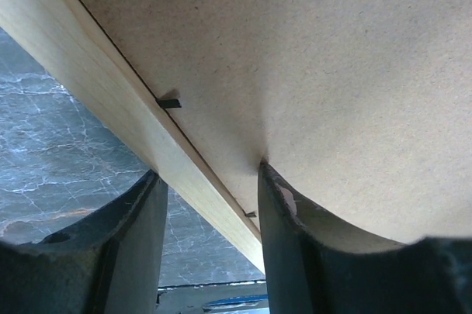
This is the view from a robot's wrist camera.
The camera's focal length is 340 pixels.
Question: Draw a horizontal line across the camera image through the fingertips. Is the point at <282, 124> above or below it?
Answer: above

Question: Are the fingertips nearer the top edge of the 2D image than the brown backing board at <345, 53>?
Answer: no

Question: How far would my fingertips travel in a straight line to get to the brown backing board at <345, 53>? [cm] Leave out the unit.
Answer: 7.4

